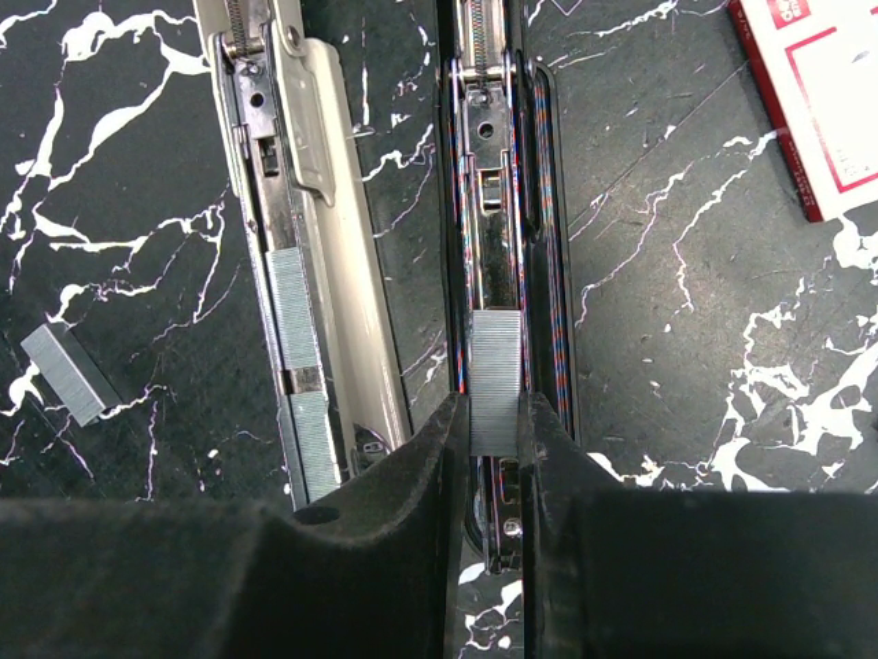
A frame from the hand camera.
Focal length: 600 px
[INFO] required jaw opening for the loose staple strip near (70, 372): 1.5 centimeters
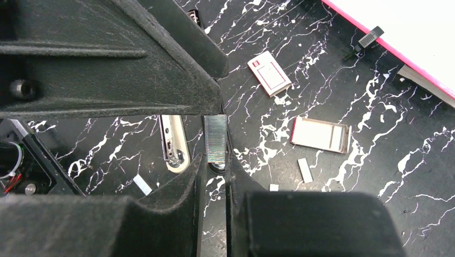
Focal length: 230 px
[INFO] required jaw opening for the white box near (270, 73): 4.0 centimeters
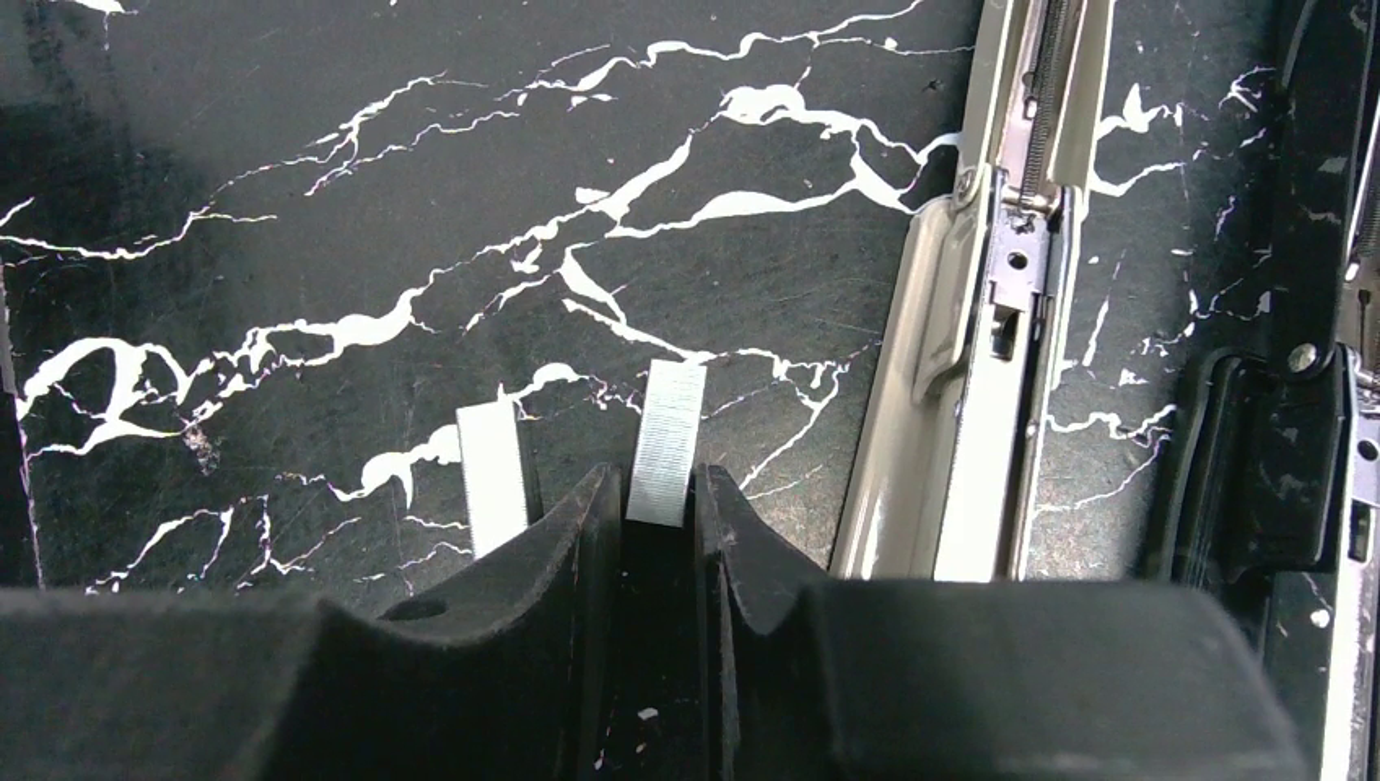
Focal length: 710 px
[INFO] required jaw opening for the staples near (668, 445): 1.3 centimeters
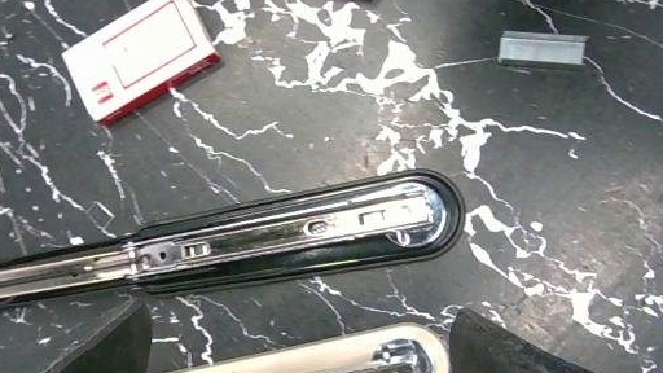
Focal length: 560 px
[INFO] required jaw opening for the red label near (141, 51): 4.2 centimeters
